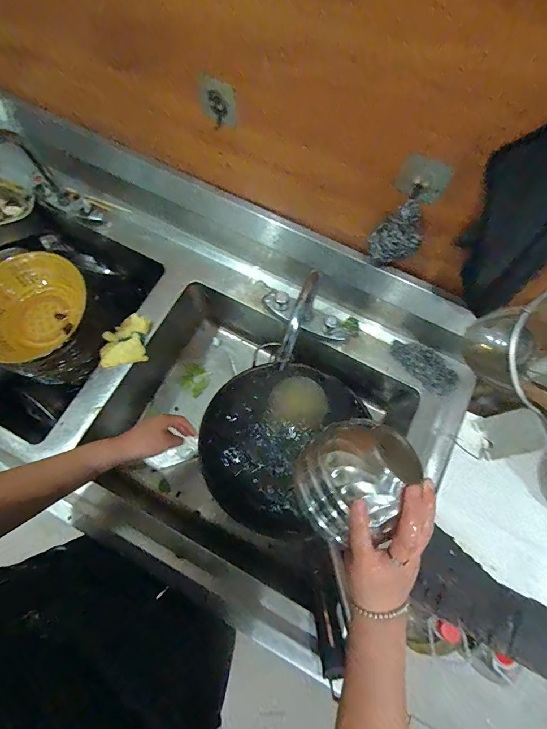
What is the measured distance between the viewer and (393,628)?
0.348 meters

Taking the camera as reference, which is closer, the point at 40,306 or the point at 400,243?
the point at 400,243

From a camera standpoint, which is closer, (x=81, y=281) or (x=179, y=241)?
(x=81, y=281)

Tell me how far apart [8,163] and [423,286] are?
0.763m

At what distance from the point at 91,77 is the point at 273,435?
695 millimetres

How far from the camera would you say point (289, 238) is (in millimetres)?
744

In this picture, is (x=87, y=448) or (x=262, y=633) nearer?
(x=87, y=448)

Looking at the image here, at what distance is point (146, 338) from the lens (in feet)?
2.167

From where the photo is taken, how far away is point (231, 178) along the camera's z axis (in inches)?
23.73

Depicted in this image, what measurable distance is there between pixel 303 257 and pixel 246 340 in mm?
235

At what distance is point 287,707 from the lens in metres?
1.043

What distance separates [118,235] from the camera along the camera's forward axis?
74.3 cm

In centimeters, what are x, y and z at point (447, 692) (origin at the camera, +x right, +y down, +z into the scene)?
(50.3, 95.0, 105.3)

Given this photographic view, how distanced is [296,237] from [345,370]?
350mm

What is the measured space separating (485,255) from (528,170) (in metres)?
0.099

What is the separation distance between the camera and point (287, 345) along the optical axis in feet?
1.551

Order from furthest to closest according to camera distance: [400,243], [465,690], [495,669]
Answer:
1. [465,690]
2. [495,669]
3. [400,243]

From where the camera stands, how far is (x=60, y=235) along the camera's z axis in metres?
0.839

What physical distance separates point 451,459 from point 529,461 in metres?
0.120

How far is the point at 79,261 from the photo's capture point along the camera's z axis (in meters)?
0.800

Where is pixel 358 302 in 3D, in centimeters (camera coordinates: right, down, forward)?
(16.1, -11.8, 68.7)

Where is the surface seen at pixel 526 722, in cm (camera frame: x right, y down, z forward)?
(73.5, 104.0, 105.7)

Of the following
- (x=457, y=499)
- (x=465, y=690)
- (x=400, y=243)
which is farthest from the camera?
(x=465, y=690)
